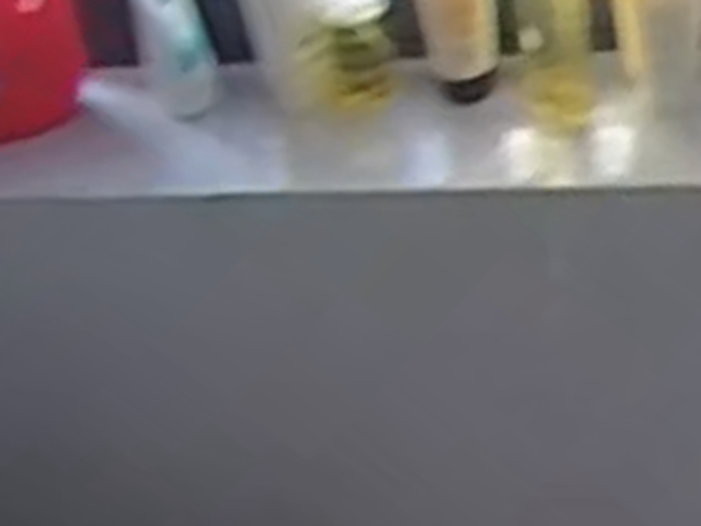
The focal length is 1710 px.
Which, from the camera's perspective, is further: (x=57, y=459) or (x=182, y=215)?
(x=57, y=459)

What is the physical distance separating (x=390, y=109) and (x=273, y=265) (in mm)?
165

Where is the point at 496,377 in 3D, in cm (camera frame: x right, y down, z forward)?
(12.7, 9.9, 147.9)

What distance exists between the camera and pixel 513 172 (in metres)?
1.317

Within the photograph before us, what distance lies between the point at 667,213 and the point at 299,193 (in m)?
0.285

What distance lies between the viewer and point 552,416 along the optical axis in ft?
4.919

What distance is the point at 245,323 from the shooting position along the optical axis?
1.440 m

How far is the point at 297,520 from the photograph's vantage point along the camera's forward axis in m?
1.627

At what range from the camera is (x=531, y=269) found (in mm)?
1379

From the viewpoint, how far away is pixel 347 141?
1.317 metres

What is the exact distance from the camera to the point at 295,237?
135.2 centimetres

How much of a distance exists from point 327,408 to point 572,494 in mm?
235

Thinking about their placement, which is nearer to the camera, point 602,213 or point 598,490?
point 602,213

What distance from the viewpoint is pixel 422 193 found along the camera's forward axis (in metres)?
1.322

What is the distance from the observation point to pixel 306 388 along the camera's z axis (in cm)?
151.3

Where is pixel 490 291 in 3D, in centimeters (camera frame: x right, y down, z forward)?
(11.5, 2.3, 140.1)

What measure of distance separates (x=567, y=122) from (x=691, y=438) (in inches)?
13.60

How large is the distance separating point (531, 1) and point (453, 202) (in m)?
0.186

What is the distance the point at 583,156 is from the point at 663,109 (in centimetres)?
7.1

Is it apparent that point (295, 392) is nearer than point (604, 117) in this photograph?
No

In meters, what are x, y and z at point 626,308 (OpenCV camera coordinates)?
(0.228, 0.038, 1.404)
